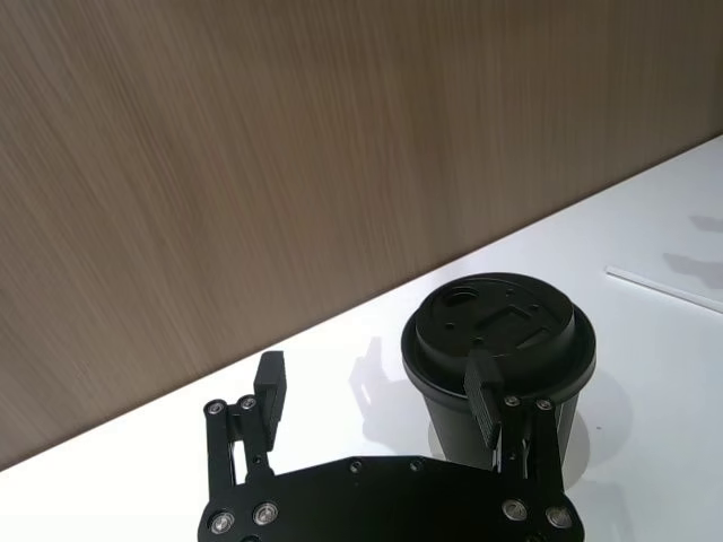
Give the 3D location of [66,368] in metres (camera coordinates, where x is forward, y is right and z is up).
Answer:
(0.333, -0.223, -0.072)

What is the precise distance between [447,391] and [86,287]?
269mm

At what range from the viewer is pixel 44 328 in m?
0.315

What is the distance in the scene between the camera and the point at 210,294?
14.26 inches

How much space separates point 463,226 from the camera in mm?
455

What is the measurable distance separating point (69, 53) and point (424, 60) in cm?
25.3

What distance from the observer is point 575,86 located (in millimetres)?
449

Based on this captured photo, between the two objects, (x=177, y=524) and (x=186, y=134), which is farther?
(x=186, y=134)

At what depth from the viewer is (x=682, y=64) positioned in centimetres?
50.9

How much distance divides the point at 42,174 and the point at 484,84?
353 millimetres

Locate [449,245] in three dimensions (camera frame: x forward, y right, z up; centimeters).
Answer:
(45.7, 9.1, 2.8)

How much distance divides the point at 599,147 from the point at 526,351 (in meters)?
0.412

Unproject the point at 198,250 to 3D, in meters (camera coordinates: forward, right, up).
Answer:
(0.344, -0.126, 0.018)

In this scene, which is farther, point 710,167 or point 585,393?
point 710,167

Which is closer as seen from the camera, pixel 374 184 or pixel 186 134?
pixel 186 134

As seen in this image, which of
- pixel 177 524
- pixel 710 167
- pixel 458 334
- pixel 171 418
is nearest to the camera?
pixel 458 334

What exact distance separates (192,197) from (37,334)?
0.147 metres

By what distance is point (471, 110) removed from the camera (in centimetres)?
40.5

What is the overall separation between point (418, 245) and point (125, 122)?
26.9cm

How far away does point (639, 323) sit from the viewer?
0.332m

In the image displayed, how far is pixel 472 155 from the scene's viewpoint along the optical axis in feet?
1.396

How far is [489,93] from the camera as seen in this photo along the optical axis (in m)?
0.406

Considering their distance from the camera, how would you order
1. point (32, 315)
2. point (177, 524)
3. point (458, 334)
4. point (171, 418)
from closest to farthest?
point (458, 334) < point (177, 524) < point (32, 315) < point (171, 418)
